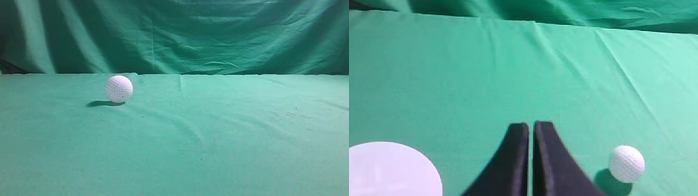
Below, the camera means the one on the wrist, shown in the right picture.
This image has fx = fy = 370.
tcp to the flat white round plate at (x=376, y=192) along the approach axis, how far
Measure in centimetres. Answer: It's 18.3 centimetres.
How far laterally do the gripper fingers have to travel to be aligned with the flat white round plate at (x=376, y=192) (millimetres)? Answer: 146 millimetres to the left, roughly.
